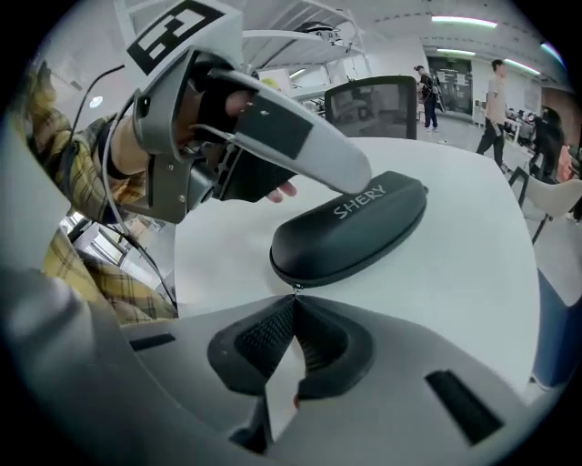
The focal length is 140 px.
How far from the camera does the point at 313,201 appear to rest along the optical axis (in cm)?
22.1

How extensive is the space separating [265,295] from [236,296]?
0.039 metres

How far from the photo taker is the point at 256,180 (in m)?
0.144

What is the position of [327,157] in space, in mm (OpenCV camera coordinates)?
(23, -49, 87)

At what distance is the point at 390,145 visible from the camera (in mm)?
276

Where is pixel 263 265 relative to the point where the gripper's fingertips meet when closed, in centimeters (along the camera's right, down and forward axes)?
(-3.2, -0.7, 6.0)

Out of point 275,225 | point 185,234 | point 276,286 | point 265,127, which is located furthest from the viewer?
point 185,234

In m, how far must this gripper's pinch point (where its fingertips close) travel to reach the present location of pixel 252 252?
0.100

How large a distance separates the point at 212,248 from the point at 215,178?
0.165m

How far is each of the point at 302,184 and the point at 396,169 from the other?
0.185m

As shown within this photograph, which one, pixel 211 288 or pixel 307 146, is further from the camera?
pixel 211 288

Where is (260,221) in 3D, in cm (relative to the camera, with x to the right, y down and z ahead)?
(-5.9, -1.2, 23.2)

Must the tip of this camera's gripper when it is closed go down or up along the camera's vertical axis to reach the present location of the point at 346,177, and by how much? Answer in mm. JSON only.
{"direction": "up", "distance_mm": 92}

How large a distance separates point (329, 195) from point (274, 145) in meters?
0.156

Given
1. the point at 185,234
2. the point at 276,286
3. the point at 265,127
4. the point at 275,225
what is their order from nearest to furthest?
the point at 265,127
the point at 276,286
the point at 275,225
the point at 185,234

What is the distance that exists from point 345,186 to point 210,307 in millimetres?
203

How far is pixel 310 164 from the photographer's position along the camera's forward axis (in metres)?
0.089

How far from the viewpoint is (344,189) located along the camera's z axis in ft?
0.326

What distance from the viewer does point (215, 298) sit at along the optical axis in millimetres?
153

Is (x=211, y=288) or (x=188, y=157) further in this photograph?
(x=211, y=288)

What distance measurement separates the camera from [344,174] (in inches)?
3.73

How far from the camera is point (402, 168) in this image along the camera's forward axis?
202 mm

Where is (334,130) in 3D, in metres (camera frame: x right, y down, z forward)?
(0.026, -0.064, 0.077)

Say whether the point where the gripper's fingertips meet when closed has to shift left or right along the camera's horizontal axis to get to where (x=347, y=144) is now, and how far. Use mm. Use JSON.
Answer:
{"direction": "right", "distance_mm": 43}

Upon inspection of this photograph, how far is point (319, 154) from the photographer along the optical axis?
0.085m
